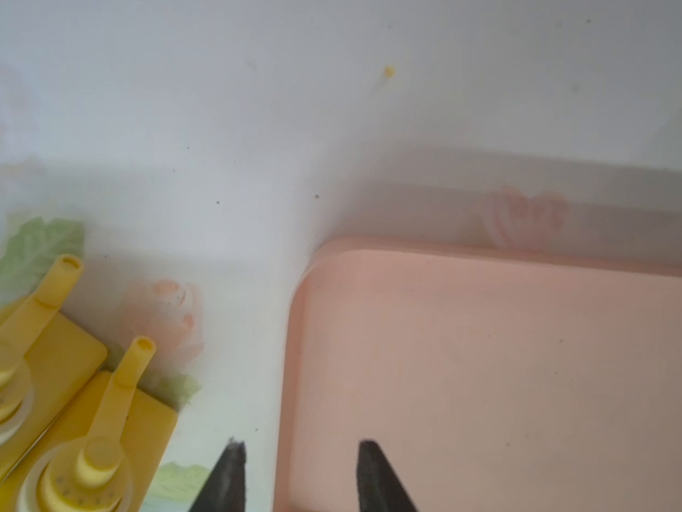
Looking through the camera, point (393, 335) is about 0.18 metres away.
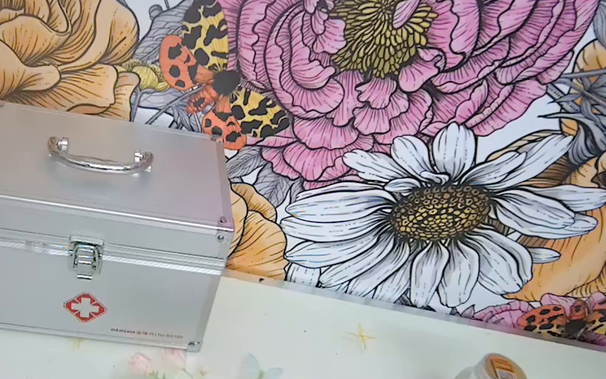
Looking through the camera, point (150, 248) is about 0.40 metres away.
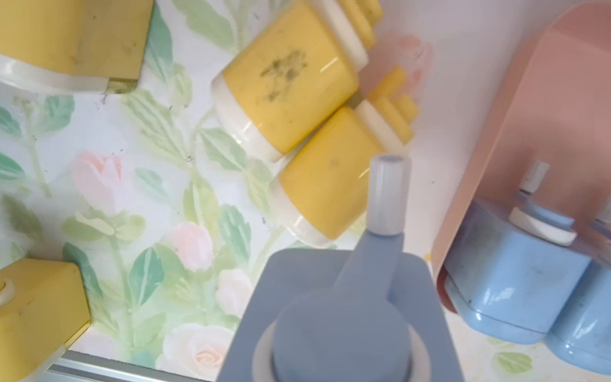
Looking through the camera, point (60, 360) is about 0.32 metres away.
